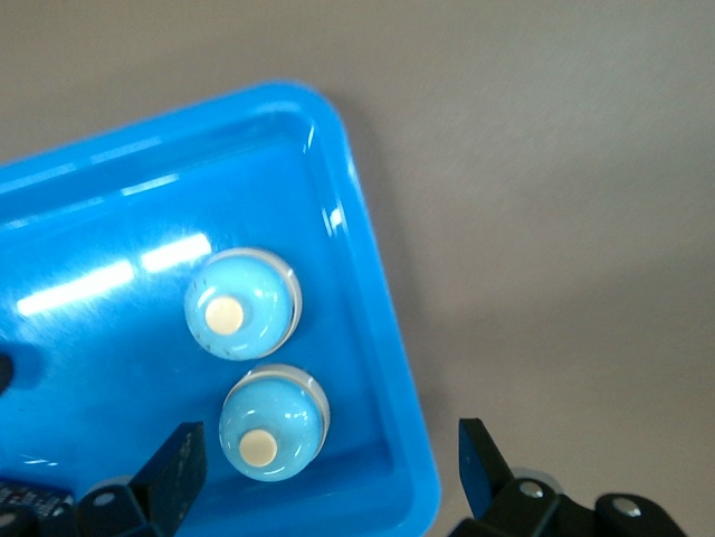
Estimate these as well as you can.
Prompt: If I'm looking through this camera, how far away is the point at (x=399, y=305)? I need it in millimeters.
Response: 256 mm

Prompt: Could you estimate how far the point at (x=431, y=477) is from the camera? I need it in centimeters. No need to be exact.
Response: 23 cm

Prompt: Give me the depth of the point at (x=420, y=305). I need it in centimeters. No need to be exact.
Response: 25 cm

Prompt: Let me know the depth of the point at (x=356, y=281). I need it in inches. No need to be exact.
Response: 9 in

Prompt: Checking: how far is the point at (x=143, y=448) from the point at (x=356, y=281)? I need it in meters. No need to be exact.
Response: 0.18 m

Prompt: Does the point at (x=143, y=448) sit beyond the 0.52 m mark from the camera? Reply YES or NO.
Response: NO

